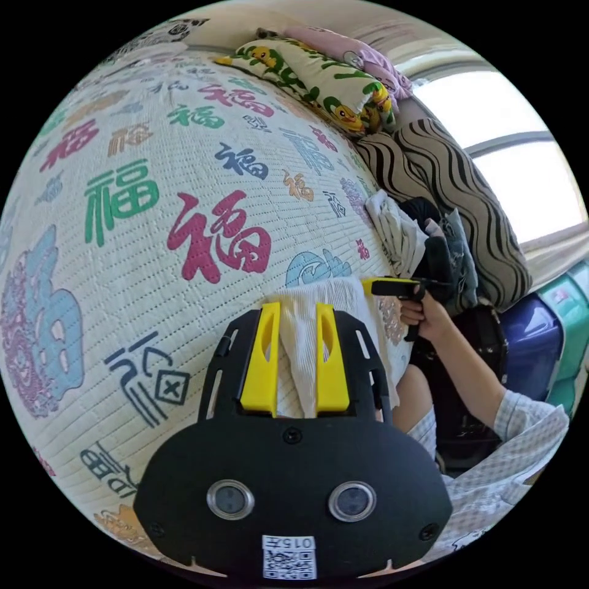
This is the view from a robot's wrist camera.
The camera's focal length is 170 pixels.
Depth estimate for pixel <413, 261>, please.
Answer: Depth: 46.6 cm.
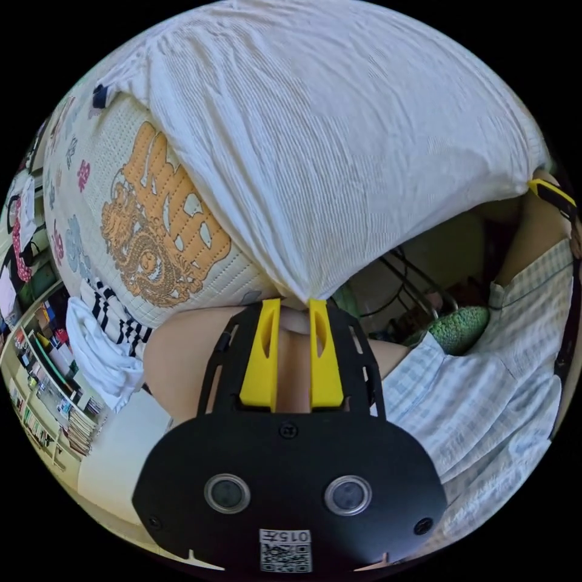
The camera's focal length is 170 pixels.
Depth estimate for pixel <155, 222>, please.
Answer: Depth: 13.4 cm.
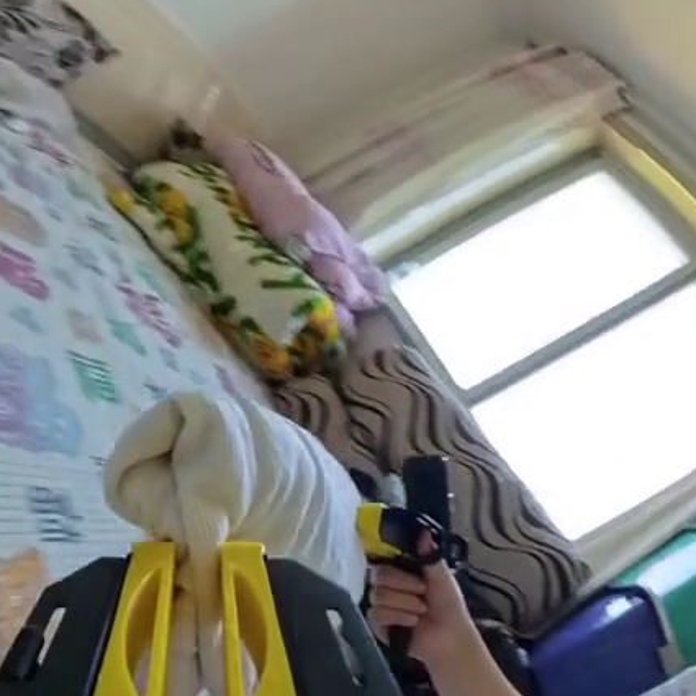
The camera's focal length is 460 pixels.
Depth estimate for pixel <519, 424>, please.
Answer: Depth: 207.0 cm.
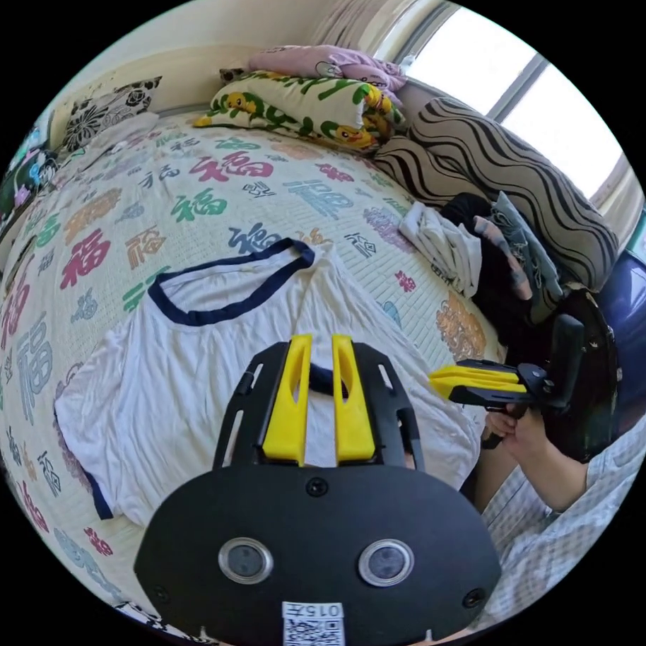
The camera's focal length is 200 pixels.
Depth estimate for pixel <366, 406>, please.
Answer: Depth: 7.4 cm.
